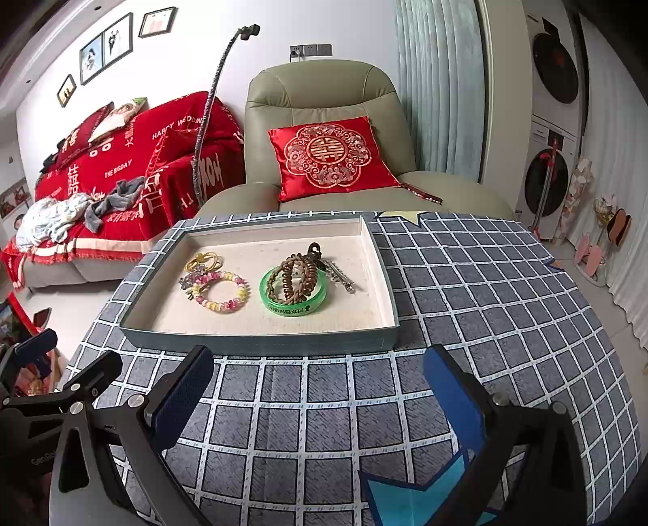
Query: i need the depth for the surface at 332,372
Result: 8.1 inches
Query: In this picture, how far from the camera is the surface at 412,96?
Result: 40.6 inches
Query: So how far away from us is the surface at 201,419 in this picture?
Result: 6.7 inches
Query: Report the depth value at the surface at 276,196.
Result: 33.5 inches
